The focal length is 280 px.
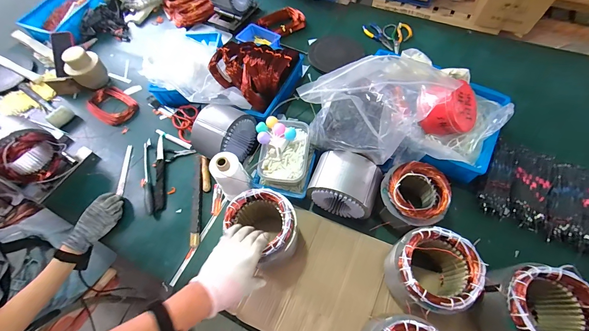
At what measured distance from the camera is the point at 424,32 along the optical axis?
1.052 meters

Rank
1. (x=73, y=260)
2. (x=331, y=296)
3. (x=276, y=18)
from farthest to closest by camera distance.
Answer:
1. (x=276, y=18)
2. (x=73, y=260)
3. (x=331, y=296)

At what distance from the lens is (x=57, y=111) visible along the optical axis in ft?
3.108

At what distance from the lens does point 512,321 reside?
1.573 ft

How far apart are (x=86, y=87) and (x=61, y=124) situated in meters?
0.153

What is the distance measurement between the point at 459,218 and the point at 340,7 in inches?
37.54

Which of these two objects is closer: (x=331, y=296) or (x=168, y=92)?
(x=331, y=296)

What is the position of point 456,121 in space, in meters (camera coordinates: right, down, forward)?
(0.397, -0.107, 0.675)

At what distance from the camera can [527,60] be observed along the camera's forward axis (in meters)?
0.940

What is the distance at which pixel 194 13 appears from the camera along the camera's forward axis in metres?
1.189

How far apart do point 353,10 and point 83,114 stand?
1.098 metres

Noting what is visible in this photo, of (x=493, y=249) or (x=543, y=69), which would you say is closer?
(x=493, y=249)

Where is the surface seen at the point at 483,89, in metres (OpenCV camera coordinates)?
(0.531, -0.213, 0.775)

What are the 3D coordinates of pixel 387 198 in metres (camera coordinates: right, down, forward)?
(0.213, 0.077, 0.633)

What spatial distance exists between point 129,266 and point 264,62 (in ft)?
2.851

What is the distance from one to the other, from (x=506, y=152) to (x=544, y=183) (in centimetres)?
11.1

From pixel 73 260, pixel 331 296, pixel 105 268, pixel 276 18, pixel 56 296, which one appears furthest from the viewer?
pixel 276 18

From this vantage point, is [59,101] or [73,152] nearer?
[73,152]

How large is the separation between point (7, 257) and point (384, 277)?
3.399 ft

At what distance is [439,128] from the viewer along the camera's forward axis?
700 millimetres

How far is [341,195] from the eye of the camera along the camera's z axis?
60.7 centimetres

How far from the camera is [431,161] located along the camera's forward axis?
67.3cm

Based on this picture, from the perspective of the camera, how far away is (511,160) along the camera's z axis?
2.407 ft
